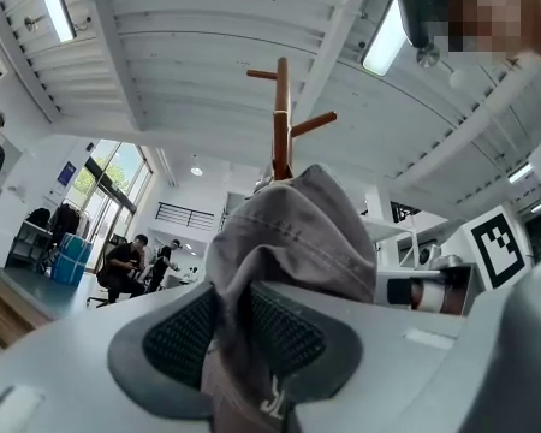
1. I want to know how far point x=176, y=156 is from the camera. Roughly is fine.
4.4 m
2. Looking at this photo, is point x=180, y=58 or point x=217, y=135 farther from where the picture was taken?
point x=217, y=135
3. Camera distance of point x=201, y=114? Roughly is fine.
1.8 m
4. Which has the larger depth value, point x=196, y=60 or point x=284, y=276?
point x=196, y=60
5. Where along the depth axis is point x=117, y=60, counting from the camera? Roughly is fine.
0.9 m
